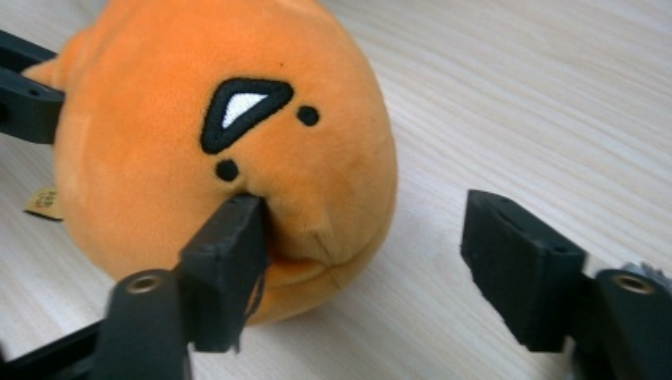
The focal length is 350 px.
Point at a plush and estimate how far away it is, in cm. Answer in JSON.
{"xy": [214, 119], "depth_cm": 7.3}
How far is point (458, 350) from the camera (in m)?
0.156
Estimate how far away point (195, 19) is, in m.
0.076
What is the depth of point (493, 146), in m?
0.201
